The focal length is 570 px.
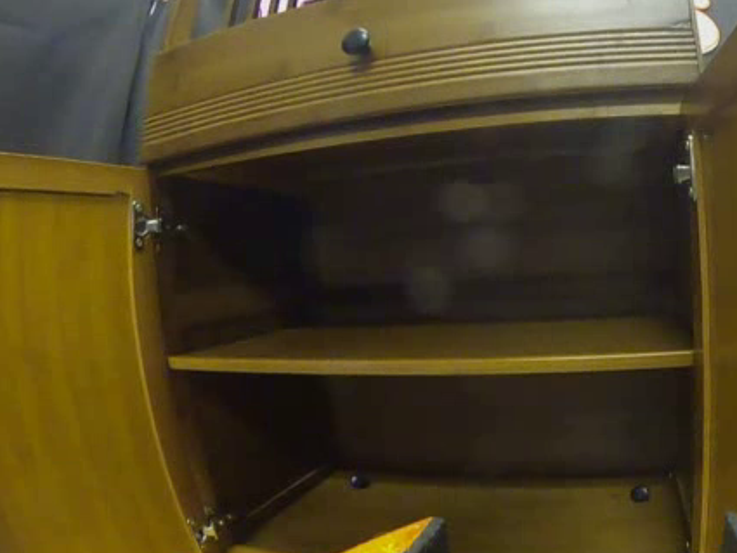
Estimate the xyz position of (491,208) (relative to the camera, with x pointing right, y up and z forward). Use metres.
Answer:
(0.180, 0.115, 0.806)

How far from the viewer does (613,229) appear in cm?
72.5

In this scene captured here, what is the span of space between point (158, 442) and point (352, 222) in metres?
0.485

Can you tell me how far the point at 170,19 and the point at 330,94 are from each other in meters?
0.325

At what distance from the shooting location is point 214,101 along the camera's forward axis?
0.551m

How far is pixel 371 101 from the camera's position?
0.468 m

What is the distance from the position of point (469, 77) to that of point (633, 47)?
5.41 inches

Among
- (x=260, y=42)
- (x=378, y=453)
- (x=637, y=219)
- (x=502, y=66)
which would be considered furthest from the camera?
(x=378, y=453)

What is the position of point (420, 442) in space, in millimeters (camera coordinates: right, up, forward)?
(75, -317, 904)

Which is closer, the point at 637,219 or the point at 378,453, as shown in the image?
the point at 637,219

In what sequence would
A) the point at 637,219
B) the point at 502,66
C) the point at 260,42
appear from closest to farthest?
the point at 502,66, the point at 260,42, the point at 637,219

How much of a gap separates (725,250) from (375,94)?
32.5cm

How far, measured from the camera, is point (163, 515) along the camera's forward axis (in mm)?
573

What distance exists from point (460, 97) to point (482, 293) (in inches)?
17.54

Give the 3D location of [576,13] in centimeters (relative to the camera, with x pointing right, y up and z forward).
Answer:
(15.2, 25.3, 39.3)

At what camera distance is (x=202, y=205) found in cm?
69.6

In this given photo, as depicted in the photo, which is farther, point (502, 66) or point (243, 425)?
point (243, 425)

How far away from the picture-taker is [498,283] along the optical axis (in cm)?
80.8

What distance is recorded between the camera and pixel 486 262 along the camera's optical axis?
81.5cm

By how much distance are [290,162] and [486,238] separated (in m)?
0.326

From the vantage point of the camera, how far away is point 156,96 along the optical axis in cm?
59.1

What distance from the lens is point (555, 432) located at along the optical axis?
80.2cm

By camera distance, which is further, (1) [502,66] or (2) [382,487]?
(2) [382,487]
